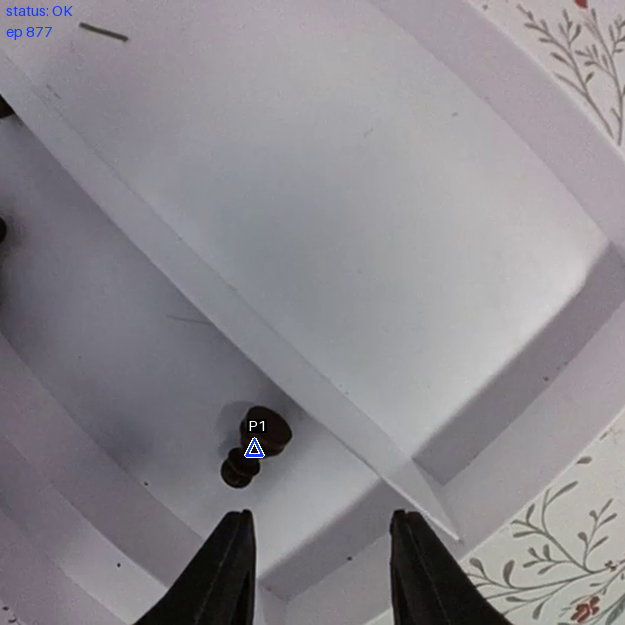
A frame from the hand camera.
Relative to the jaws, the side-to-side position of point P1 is 0.8 in left.
